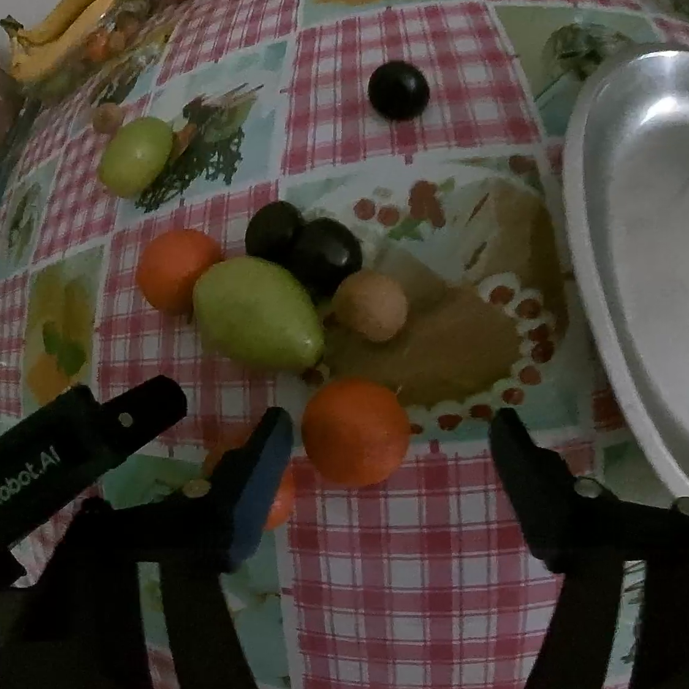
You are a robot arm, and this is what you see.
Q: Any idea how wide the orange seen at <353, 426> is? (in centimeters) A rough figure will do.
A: Just about 3 centimeters.
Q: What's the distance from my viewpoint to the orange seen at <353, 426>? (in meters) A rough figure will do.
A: I'd estimate 0.11 meters.
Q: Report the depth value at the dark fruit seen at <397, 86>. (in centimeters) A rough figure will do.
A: 14 centimeters.
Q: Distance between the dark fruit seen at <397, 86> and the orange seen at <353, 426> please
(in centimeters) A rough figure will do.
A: Just about 14 centimeters.
